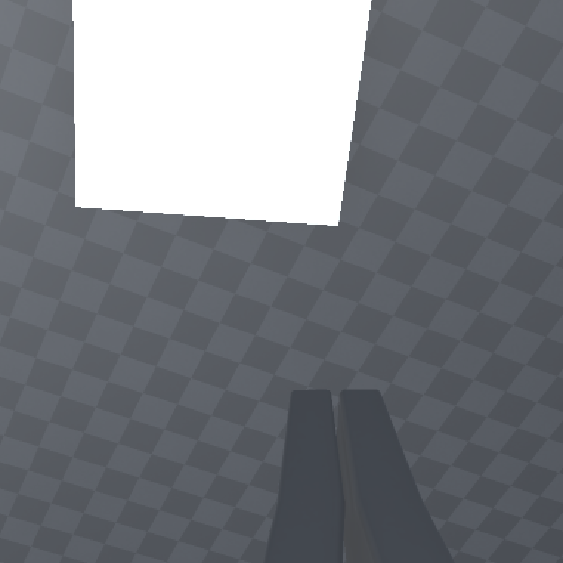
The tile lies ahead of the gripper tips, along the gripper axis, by 11 cm.
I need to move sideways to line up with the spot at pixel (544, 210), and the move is 6 cm to the right.
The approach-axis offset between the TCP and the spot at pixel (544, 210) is 11 cm.
